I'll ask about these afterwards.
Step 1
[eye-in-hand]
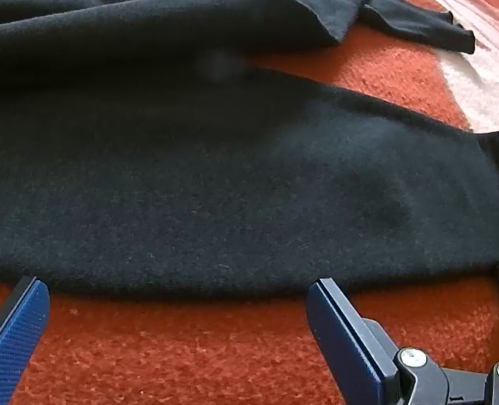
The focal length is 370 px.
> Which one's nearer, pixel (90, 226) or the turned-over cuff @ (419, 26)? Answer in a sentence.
Of the turned-over cuff @ (419, 26) and pixel (90, 226), the one nearer the lens is pixel (90, 226).
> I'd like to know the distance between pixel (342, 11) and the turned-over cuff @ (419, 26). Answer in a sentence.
The turned-over cuff @ (419, 26) lies at a distance from pixel (342, 11) of about 14.2 cm.
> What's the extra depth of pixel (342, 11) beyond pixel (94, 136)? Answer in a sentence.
Compared with pixel (94, 136), pixel (342, 11) is farther from the lens by 12.2 cm.
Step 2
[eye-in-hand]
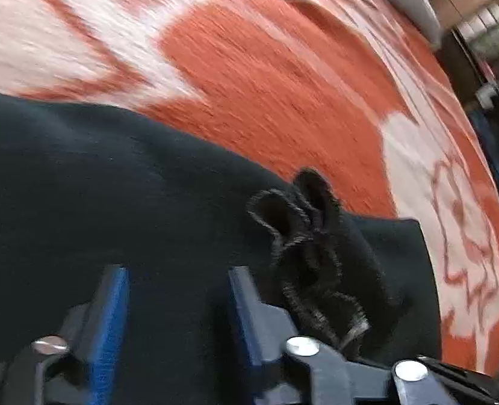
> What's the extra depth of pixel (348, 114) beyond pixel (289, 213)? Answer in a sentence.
Pixel (348, 114) is farther from the camera than pixel (289, 213) by 22.4 cm.
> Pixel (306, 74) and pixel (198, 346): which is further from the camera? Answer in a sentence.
Between pixel (306, 74) and pixel (198, 346), the greater distance from the camera belongs to pixel (306, 74).
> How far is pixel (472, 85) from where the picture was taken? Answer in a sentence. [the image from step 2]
The distance between the lens and pixel (472, 85) is 184.4 cm.
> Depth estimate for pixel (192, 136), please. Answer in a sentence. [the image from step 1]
In camera coordinates, pixel (192, 136) has a depth of 19.1 cm.
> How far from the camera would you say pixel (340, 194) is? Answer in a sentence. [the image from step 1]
The camera is separated from pixel (340, 194) by 19.6 cm.
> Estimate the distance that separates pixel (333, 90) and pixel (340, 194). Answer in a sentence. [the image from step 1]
In the real scene, pixel (333, 90) and pixel (340, 194) are separated by 9.1 cm, point to point.
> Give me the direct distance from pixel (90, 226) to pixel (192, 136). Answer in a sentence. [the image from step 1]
Taking depth into account, pixel (90, 226) and pixel (192, 136) are 7.3 cm apart.
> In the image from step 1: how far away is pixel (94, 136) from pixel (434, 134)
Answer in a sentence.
distance from pixel (434, 134) to pixel (94, 136) is roughly 23.6 cm
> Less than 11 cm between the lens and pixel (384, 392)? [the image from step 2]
Yes
